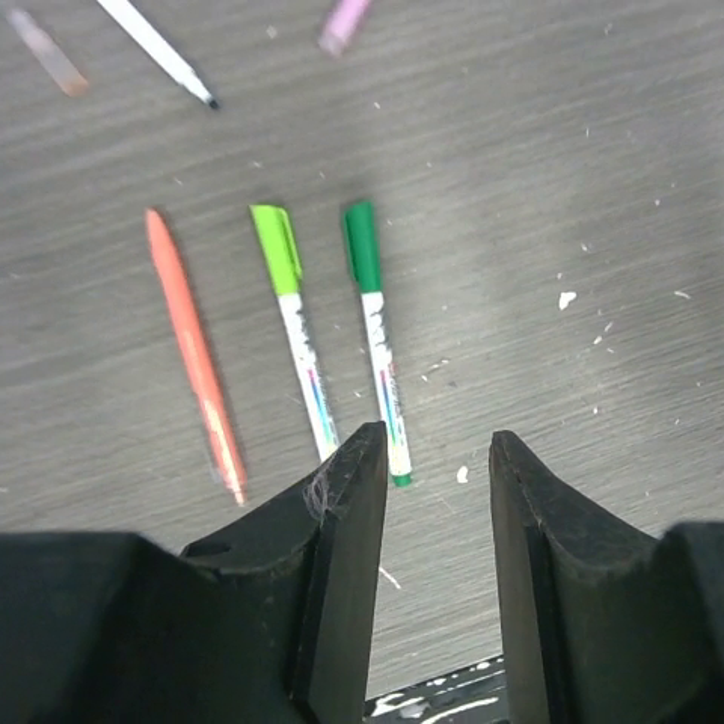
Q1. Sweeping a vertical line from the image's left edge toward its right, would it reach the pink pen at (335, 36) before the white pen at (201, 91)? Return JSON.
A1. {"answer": "no"}

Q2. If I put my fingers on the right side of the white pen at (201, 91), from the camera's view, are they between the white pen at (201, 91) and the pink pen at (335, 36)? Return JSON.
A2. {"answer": "yes"}

